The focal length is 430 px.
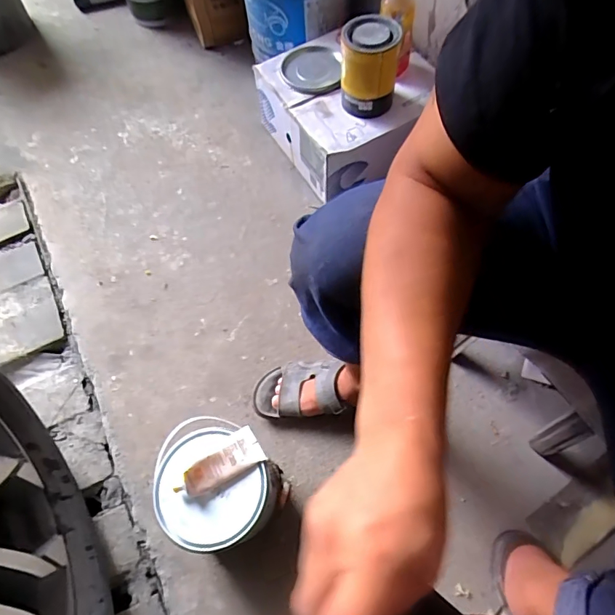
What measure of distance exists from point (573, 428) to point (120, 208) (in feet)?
3.346

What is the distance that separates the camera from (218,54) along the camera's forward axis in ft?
4.356

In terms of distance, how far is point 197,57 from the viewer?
133.9cm

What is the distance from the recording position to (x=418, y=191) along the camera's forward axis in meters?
0.302

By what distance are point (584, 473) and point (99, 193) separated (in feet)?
3.875

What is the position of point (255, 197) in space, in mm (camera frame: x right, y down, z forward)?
(-126, -266, 1037)

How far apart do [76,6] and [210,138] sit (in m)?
0.811

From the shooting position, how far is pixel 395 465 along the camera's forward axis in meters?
0.251

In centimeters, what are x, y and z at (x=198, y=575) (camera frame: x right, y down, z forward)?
(-17.3, 42.6, 68.2)

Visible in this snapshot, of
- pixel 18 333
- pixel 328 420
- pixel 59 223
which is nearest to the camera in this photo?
pixel 328 420

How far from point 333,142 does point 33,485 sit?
0.789 m

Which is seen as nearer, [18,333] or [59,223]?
[18,333]

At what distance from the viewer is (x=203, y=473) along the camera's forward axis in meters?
0.572

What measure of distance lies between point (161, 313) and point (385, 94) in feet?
2.087

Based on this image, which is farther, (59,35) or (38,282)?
(59,35)

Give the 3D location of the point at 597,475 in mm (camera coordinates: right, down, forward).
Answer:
(497, 286, 734)

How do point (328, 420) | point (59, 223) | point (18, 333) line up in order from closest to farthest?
point (328, 420) → point (18, 333) → point (59, 223)

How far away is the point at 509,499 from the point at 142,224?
36.68 inches

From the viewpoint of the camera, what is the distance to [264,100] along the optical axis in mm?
1046

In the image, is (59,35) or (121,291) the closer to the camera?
(121,291)

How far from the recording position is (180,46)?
141.3 centimetres

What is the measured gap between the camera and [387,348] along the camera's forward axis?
0.286 metres

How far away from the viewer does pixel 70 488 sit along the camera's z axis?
27.93 inches
